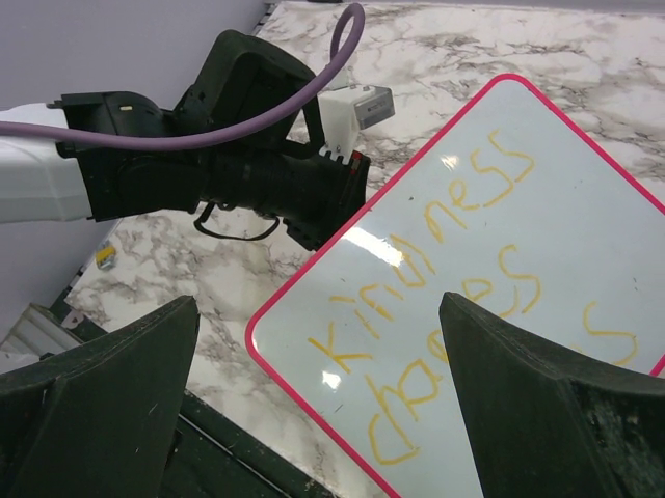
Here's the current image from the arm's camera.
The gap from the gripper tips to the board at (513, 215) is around 27 cm.
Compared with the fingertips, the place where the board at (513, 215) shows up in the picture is higher.
